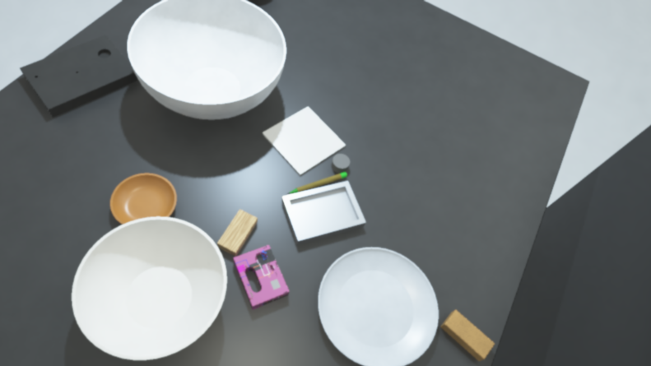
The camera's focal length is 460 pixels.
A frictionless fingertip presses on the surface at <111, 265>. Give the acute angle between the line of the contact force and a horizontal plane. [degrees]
42°.
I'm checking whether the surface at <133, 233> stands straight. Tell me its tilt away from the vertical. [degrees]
27°.
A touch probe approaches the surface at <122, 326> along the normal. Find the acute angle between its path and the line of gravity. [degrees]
42°.
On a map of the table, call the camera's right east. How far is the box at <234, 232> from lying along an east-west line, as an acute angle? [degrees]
65°.
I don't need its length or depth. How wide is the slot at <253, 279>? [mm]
15 millimeters.
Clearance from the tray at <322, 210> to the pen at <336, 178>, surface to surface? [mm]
6 millimeters.
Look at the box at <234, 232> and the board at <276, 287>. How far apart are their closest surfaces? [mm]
7 millimeters.
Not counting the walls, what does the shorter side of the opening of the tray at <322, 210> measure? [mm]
62 millimeters.
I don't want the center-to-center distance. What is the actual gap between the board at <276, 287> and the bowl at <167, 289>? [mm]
36 millimeters.
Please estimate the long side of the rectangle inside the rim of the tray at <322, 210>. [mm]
97 millimeters.
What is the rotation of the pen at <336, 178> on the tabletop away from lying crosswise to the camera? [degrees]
25°.
